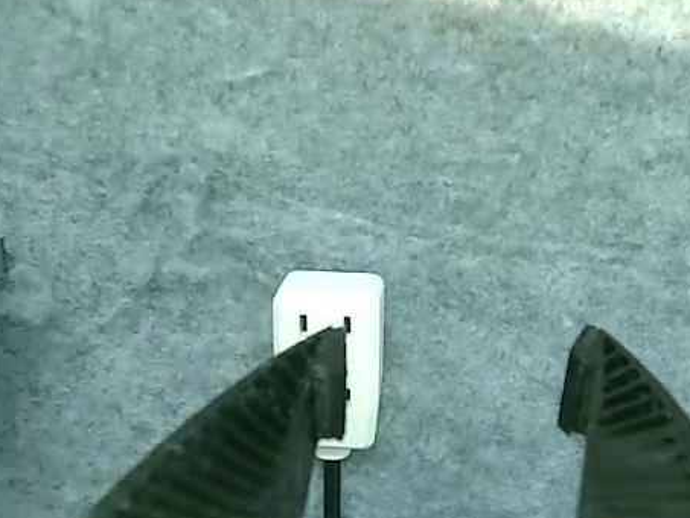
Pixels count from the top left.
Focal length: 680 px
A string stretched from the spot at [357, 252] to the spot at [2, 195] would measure 4.2 in.
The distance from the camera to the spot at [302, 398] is 4.4 in.
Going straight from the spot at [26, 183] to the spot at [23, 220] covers 0.4 in.
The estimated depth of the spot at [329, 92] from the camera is 7.8 in.
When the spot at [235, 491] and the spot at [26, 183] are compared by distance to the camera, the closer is the spot at [235, 491].
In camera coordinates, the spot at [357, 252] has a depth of 8.1 in.
